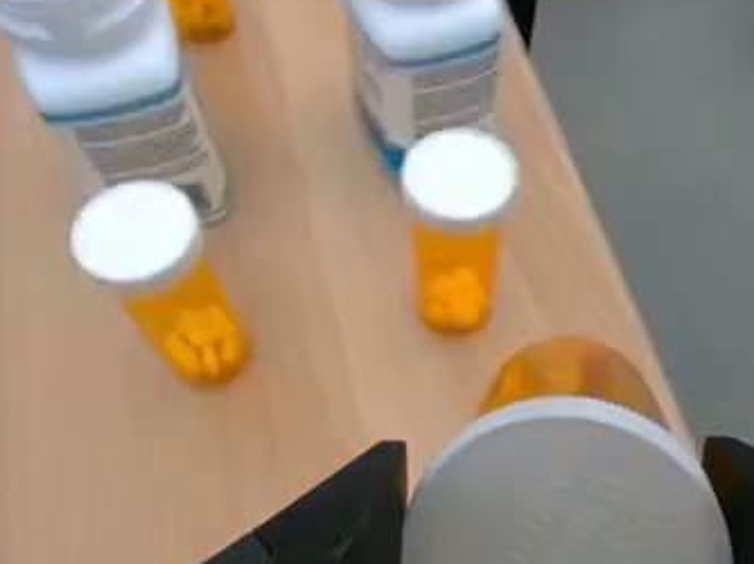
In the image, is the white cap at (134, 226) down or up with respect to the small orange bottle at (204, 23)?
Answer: Down
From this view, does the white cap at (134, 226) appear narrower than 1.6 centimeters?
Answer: No
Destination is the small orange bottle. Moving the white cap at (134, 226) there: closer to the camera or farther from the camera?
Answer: Farther
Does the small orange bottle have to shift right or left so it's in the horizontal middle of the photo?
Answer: Right
